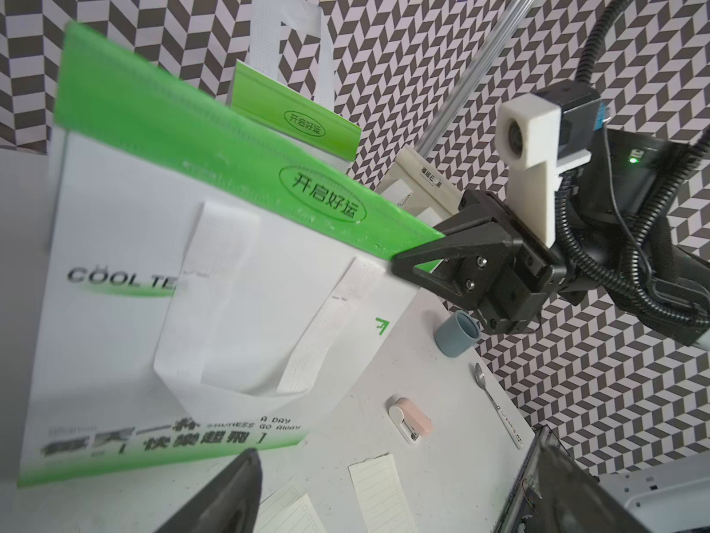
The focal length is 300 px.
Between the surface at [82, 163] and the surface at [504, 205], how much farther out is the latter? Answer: 0.10 meters
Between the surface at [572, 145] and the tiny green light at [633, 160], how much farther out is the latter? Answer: 0.03 meters
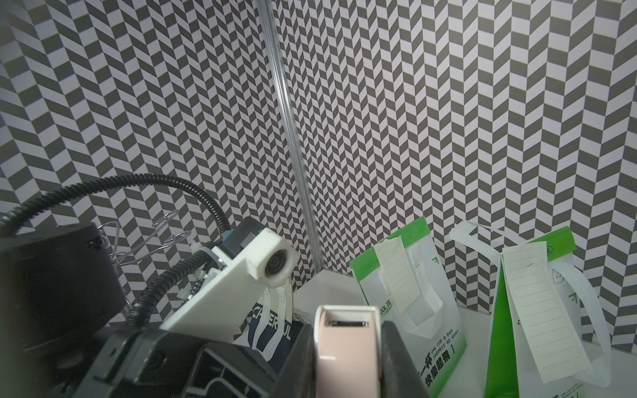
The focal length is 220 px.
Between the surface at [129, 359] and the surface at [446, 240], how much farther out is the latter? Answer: 0.44 meters
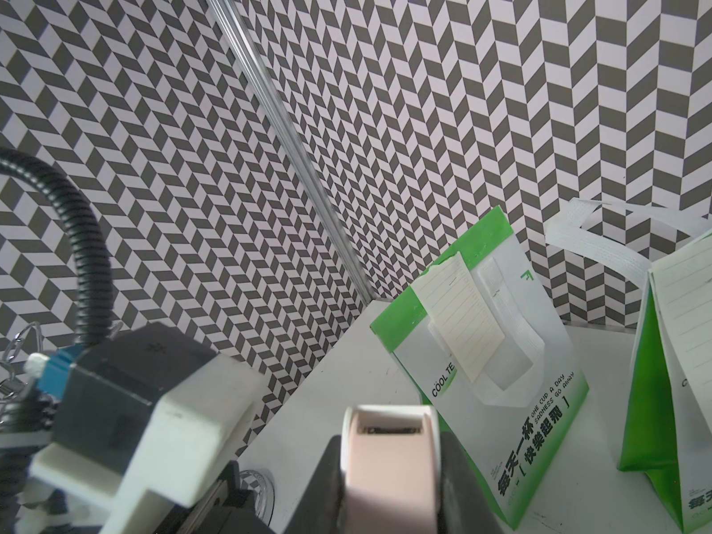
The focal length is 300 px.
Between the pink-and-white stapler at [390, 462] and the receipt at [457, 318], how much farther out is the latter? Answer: 0.22 meters
